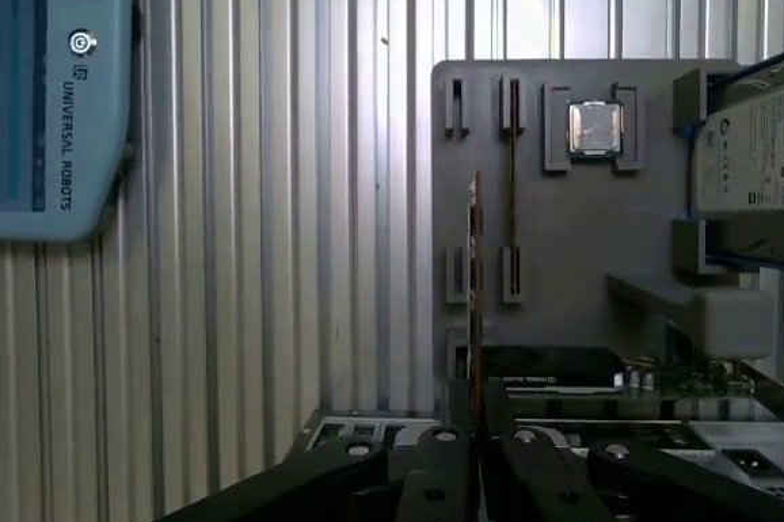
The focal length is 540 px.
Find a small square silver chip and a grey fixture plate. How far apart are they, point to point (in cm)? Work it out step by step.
Small square silver chip: pixel (596, 128), depth ≈ 34.1 cm
Grey fixture plate: pixel (583, 267), depth ≈ 35.6 cm
Gap in the image plane ≈ 9.0 cm
Depth gap = 35.6 - 34.1 = 1.5 cm
Distance = √(gap in the image plane² + depth gap²) = √(9.0² + 1.5²) = 9.1 cm
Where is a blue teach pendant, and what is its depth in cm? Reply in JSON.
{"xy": [61, 63], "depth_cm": 32.4}
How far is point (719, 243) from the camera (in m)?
0.316
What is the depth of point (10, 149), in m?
0.329
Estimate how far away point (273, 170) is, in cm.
36.2
